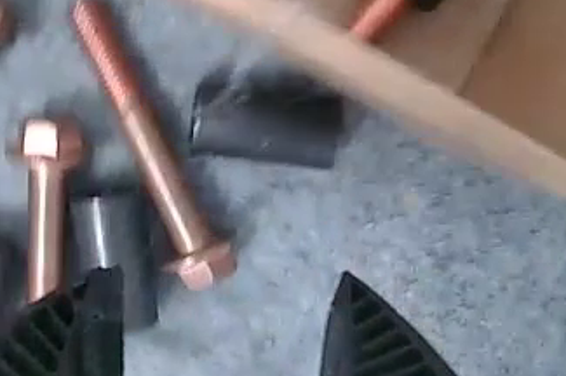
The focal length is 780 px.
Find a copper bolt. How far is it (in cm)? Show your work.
Pixel: (208, 260)
Opposite edges: (73, 6), (214, 282)
Span in pixels = √((214 - 73)² + (282 - 6)²) = 310 px
Physical span ≈ 7.3 cm
Depth = focal length · physical span / span in pixels = 780 · 7.3 / 310 = 18.4 cm
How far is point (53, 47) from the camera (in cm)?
19.2
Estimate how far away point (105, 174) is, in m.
0.197
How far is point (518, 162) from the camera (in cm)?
12.8
